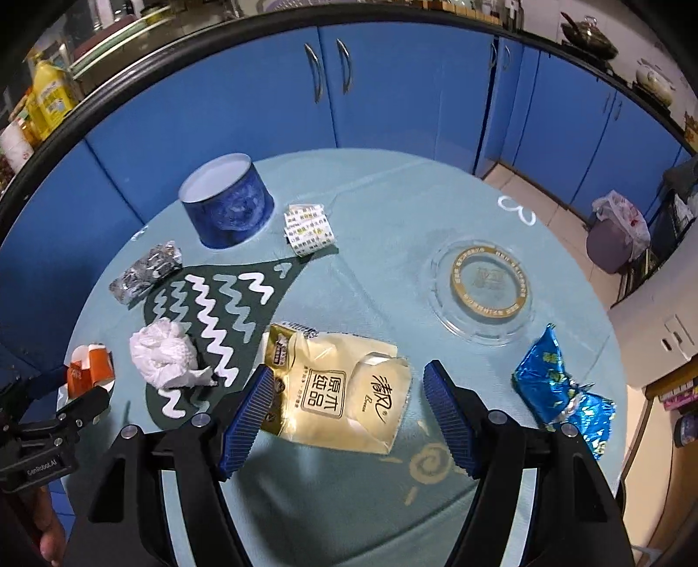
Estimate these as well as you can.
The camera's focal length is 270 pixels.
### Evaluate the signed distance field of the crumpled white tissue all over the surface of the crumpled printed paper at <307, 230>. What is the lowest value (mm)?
93 mm

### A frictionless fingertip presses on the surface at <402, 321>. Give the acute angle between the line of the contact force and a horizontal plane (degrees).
90 deg

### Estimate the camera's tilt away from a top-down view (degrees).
34 deg

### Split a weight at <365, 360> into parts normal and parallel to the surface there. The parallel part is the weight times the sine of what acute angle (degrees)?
22 deg

